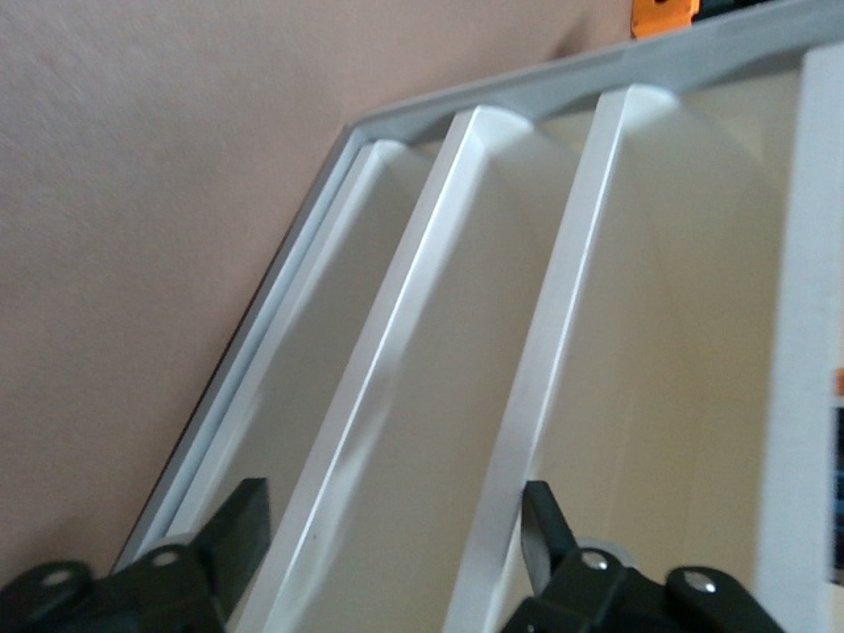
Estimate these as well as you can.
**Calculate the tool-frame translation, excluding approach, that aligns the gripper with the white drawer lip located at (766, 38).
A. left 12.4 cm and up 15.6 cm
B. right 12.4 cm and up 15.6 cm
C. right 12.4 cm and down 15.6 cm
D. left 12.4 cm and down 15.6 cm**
B. right 12.4 cm and up 15.6 cm

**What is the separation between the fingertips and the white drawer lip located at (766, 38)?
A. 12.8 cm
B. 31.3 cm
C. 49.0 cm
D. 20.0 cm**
D. 20.0 cm

